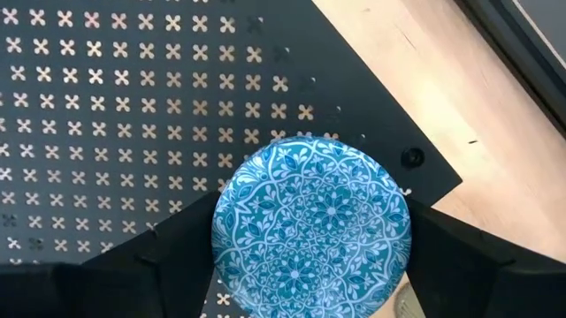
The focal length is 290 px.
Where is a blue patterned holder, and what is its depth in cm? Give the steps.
Position in the image: (311, 224)
Endpoints: (212, 227), (410, 227)
Span in pixels = 410 - 212 = 198 px
Real span ~ 5.9 cm
Distance from the camera = focal length * real span / span in pixels = 290 * 5.9 / 198 = 8.6 cm
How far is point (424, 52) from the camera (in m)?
0.25
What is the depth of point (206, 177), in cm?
12.8
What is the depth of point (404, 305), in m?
0.28
